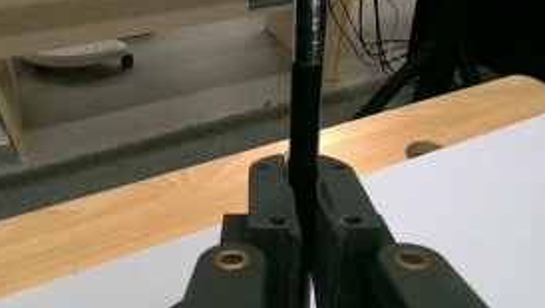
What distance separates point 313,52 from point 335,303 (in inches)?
2.00

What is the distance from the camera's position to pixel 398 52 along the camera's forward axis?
1968mm

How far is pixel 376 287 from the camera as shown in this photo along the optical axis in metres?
0.07

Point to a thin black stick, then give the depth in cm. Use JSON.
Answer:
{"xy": [307, 78], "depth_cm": 9.3}

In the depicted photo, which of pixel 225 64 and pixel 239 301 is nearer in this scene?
pixel 239 301

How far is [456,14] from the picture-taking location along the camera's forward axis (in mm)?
1336

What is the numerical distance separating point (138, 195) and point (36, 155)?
44.74 inches

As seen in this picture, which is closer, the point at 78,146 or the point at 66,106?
the point at 78,146

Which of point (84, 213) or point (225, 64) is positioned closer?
point (84, 213)

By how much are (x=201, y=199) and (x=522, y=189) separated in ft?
0.92

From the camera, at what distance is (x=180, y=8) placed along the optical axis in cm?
131.8

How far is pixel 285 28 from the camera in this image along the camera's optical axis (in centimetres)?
195.6

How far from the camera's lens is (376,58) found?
75.59 inches

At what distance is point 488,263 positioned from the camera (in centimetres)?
31.7

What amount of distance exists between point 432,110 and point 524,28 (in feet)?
3.17

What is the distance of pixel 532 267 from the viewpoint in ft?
1.04

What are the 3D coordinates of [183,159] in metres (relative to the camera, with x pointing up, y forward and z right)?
(-0.019, 1.348, -0.280)

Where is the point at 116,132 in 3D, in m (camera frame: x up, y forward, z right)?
(0.074, 1.441, -0.530)
